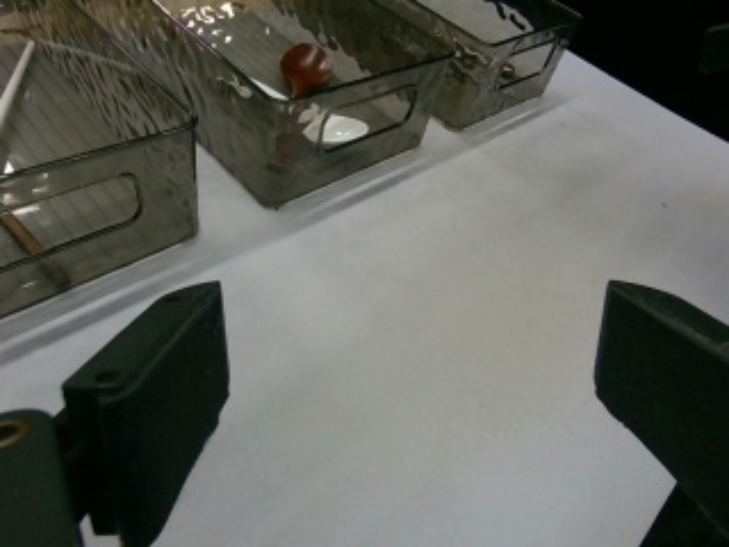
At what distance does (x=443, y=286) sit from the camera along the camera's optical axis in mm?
301

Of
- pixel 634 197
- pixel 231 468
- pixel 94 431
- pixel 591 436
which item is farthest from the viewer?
pixel 634 197

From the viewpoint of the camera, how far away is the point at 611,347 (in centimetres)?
9.2

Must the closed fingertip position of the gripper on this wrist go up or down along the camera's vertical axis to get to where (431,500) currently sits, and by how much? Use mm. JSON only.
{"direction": "down", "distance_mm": 93}

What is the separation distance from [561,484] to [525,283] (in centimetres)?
12.6

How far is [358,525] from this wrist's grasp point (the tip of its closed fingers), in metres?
0.135

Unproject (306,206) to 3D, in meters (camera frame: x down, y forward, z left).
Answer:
(-0.044, 0.321, 0.037)

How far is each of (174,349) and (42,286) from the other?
0.204m

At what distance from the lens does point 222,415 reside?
22.4 centimetres

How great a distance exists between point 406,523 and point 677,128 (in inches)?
19.96

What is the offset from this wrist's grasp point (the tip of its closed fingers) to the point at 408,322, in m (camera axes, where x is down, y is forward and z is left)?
(0.020, 0.165, -0.013)

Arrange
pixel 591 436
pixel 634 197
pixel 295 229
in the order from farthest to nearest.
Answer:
pixel 634 197
pixel 295 229
pixel 591 436

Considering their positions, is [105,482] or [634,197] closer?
[105,482]

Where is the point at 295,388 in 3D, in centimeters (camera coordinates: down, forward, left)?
(5.5, 23.9, 3.3)

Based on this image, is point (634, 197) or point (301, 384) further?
point (634, 197)

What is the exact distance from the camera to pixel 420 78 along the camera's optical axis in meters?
0.322

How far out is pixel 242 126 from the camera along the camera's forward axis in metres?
0.287

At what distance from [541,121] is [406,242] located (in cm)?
23.1

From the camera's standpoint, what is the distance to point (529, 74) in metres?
0.439

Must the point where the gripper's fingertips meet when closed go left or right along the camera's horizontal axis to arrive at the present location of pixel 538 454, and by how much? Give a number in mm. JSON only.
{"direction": "right", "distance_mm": 75}

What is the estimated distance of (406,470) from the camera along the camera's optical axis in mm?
224

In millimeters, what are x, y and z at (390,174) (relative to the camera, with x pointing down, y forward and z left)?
(-72, 361, -19)

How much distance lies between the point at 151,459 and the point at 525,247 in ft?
1.017

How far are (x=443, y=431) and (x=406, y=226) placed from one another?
0.459 ft

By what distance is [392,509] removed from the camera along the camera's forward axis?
212mm

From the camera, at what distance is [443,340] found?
27.5cm

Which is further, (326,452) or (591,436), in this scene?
(591,436)
